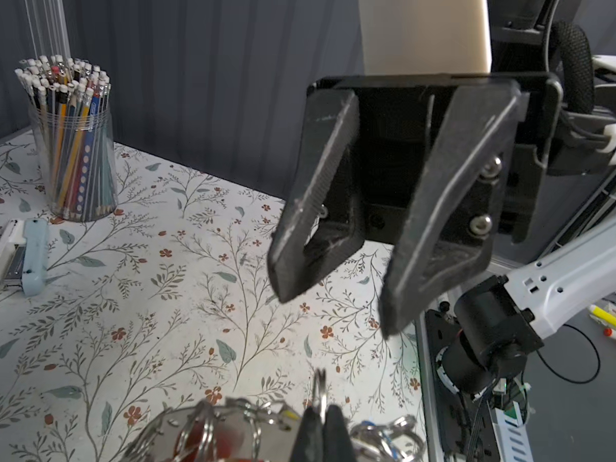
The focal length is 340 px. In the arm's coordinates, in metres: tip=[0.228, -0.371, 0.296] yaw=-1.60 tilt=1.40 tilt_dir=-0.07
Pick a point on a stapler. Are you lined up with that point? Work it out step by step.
Stapler: pixel (16, 265)
Spot straight below the gripper: below the picture
Gap right in the picture ≈ -0.287 m
Gap up in the picture ≈ 0.247 m
Picture right, in the arm's axes = (cos(yaw), sin(yaw)) = (cos(-1.60), sin(-1.60)) = (-0.029, -1.000)
Picture up, in the arm's axes = (-sin(yaw), cos(yaw)) = (1.000, -0.029)
Move = gap right × picture right + gap up × picture up = -0.287 × (-0.029, -1.000) + 0.247 × (1.000, -0.029) = (0.255, 0.280) m
New position = tip + move = (0.228, -0.371) + (0.255, 0.280) = (0.483, -0.091) m
Length of the move = √(0.255² + 0.280²) = 0.379 m
Lined up (within 0.02 m)? 0.379 ≥ 0.02, so no
